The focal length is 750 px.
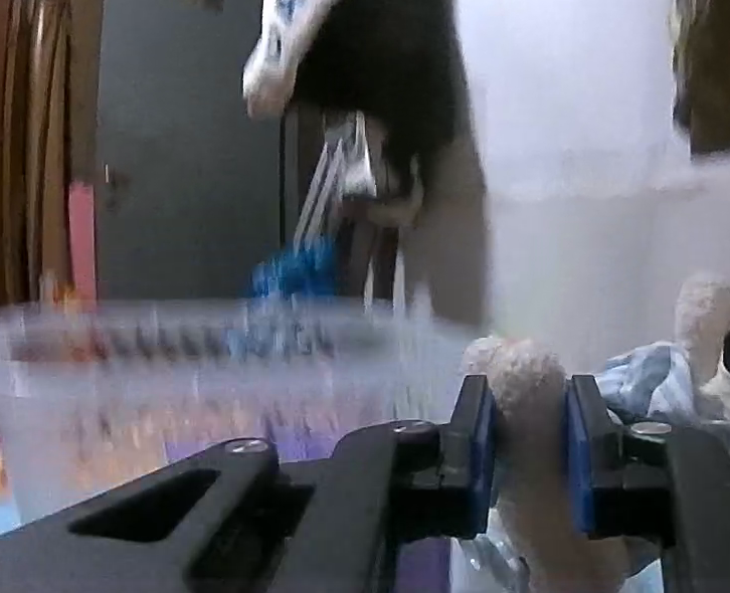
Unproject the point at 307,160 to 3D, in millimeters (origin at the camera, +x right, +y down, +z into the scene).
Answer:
(-234, -526, 2917)

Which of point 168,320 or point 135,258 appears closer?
point 168,320

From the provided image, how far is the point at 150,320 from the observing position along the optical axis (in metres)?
0.502

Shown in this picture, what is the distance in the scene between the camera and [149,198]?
274.2cm

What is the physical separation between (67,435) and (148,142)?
255.0 cm

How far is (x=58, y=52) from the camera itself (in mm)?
2631

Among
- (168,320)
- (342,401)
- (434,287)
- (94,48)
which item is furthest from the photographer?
(94,48)

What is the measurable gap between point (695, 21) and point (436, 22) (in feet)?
3.364

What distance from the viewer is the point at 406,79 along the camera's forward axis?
1.523 m

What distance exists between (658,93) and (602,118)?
0.433 feet

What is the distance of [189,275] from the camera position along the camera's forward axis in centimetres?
283.5

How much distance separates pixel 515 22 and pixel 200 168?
5.640ft

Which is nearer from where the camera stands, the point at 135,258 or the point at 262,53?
the point at 262,53

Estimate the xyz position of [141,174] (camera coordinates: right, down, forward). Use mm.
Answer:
(-852, -434, 2715)

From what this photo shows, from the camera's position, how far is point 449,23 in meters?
1.575

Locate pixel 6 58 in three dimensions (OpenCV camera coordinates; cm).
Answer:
(-123.9, -74.0, 222.9)

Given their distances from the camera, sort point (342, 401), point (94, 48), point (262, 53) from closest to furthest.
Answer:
1. point (342, 401)
2. point (262, 53)
3. point (94, 48)

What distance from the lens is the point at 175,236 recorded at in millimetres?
2795

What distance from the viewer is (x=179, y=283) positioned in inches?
111.05

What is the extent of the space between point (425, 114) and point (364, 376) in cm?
125.0

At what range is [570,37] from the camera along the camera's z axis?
1203 mm

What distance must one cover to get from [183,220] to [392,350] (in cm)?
239.8

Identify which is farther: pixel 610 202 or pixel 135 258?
pixel 135 258
